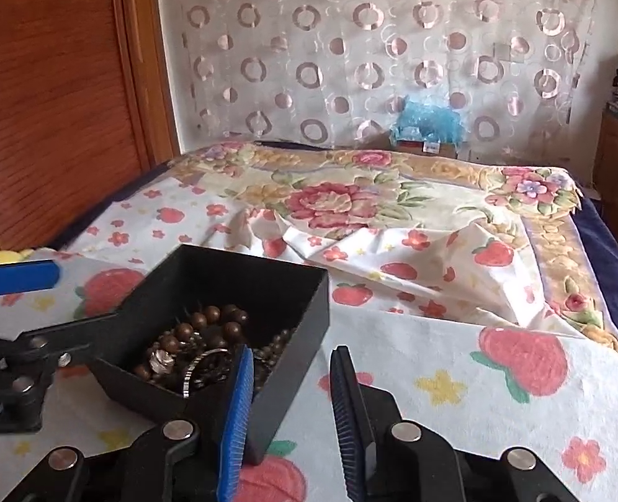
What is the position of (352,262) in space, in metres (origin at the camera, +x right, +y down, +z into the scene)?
(0.092, 0.024, 0.816)

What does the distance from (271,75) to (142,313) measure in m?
1.969

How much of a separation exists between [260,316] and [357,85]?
1852 millimetres

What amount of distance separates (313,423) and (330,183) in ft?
3.380

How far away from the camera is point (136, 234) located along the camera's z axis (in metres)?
0.889

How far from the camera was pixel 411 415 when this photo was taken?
8.74 inches

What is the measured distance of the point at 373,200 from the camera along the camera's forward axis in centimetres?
109.1

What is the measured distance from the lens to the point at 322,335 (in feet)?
0.906

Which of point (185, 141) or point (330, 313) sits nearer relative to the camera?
point (330, 313)

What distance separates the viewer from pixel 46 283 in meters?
0.195

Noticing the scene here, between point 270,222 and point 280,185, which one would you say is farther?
point 280,185

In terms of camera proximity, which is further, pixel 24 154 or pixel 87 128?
pixel 87 128

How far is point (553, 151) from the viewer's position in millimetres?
1677

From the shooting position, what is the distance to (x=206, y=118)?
7.173 feet

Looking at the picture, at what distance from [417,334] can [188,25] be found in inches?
88.43

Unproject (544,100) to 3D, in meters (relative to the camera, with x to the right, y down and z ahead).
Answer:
(1.194, -0.767, 1.558)

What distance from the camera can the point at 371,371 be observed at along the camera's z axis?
0.255 meters
